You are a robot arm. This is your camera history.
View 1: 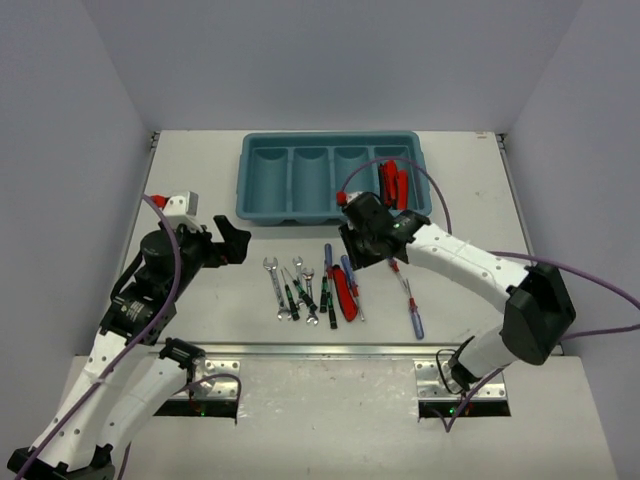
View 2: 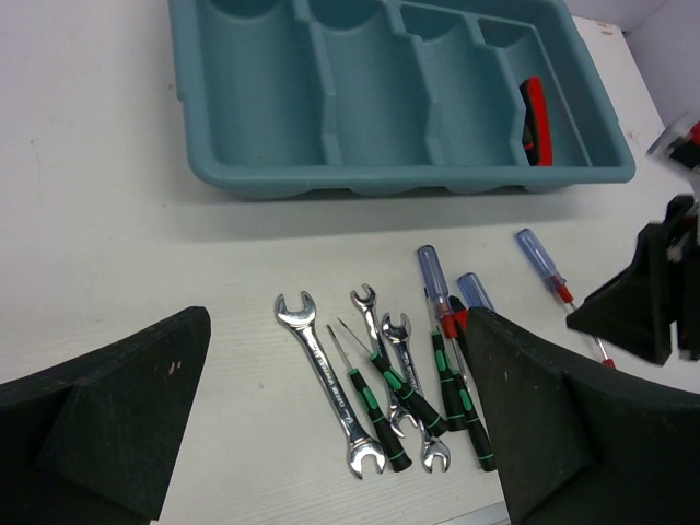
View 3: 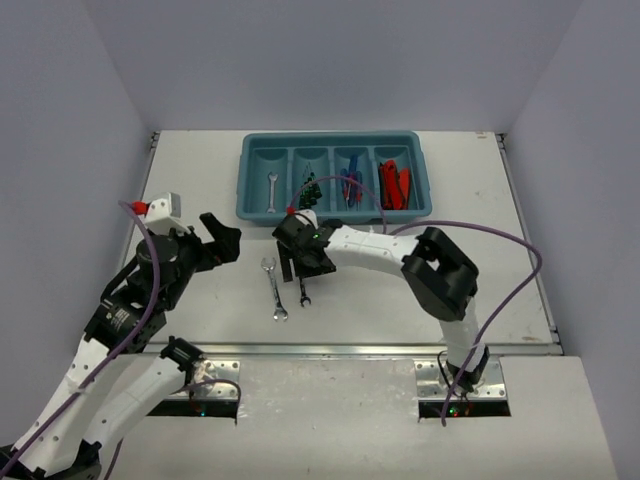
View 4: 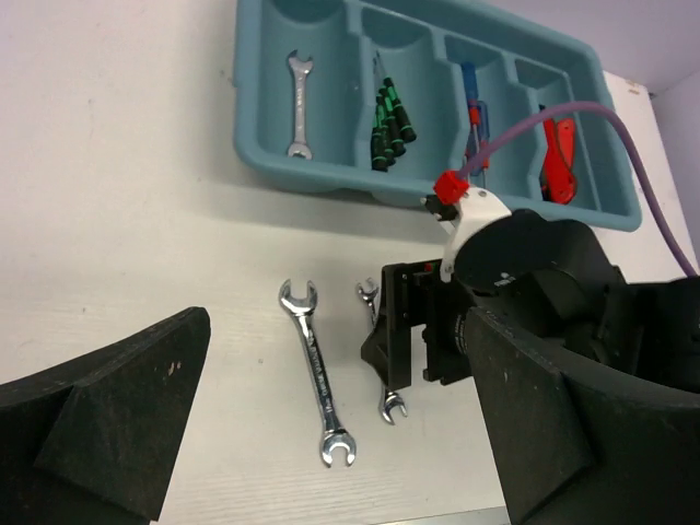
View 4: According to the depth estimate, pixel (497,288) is 8.2 inches from the camera.
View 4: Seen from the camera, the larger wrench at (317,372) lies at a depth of 15.8 inches.
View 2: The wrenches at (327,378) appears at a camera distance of 15.3 inches.
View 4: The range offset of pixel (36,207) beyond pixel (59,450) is 11.1 inches.
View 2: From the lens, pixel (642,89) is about 29.7 inches away.
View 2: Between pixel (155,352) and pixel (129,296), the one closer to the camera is pixel (155,352).
